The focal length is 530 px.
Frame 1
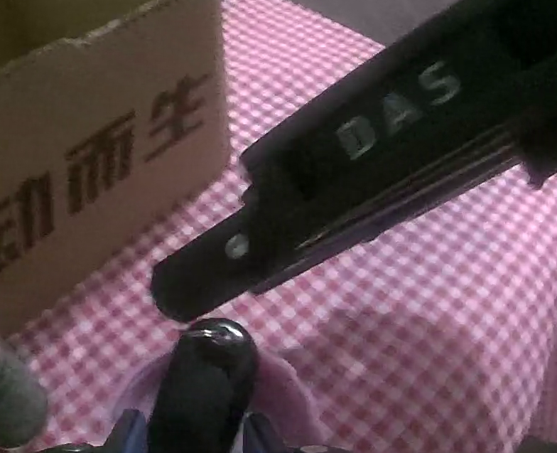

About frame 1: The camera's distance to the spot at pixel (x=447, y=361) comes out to 20.1 centimetres.
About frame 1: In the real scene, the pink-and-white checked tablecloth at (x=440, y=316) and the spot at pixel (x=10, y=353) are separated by 16.7 centimetres, point to point.
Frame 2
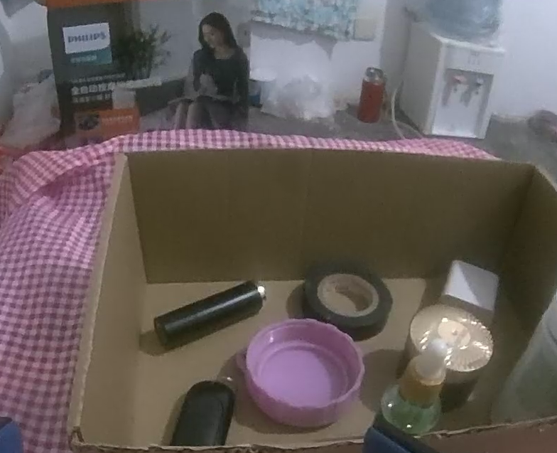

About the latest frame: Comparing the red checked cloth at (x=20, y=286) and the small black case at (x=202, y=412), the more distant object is the red checked cloth.
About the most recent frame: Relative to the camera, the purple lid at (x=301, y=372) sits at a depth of 32.2 centimetres.
